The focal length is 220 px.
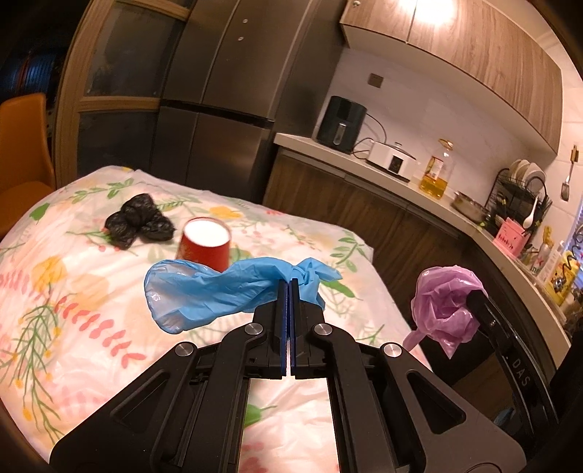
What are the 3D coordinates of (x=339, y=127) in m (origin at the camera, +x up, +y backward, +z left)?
(0.546, -1.050, -0.260)

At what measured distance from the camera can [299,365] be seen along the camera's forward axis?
6.6cm

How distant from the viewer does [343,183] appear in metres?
0.894

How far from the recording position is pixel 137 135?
968 millimetres

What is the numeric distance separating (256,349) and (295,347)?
0.046 feet

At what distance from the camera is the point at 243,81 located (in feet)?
2.436

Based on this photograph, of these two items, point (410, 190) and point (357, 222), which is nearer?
point (410, 190)

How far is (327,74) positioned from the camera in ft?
3.494

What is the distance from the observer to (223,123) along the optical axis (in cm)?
83.9

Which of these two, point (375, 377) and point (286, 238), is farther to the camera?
point (286, 238)

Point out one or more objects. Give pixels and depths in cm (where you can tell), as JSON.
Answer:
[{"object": "black crumpled bag", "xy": [138, 220], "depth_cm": 26.9}, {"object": "floral tablecloth", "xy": [73, 291]}, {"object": "red paper cup", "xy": [204, 243], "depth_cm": 20.5}, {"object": "crumpled blue glove", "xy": [218, 291], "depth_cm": 11.6}]

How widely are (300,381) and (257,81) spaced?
3.052 feet

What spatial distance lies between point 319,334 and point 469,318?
0.497 ft

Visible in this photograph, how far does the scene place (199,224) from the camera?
8.91 inches

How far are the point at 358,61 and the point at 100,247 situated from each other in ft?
5.248

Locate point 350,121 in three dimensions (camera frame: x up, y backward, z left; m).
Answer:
(0.599, -1.072, -0.334)

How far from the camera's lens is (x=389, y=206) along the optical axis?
2.804 feet
